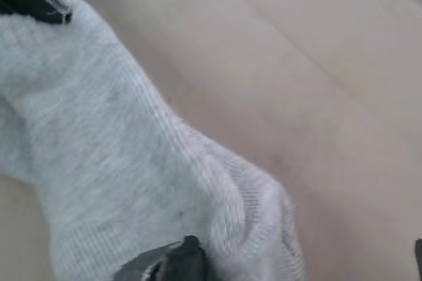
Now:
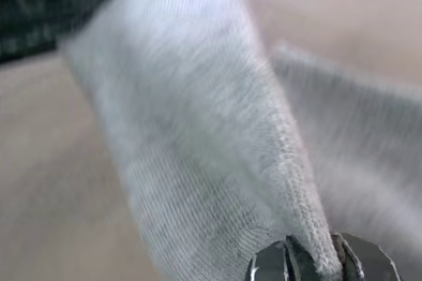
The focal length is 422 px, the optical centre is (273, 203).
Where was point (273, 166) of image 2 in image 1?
moved
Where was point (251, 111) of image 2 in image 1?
moved
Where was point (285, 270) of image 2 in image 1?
on the gripper
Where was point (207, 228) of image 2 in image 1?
moved
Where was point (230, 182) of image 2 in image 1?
moved
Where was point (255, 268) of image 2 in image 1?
on the gripper
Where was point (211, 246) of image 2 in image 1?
moved
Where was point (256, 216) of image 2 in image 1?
moved
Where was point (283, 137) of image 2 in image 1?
moved
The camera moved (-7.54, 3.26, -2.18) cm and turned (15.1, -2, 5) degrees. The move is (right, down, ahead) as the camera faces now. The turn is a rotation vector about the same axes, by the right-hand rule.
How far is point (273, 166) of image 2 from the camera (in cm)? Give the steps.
Match in image 1: it moved, so can't triangulate
Estimated depth: about 9.0 cm
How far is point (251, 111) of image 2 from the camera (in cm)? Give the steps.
Match in image 1: it moved, so can't triangulate
Estimated depth: about 9.9 cm
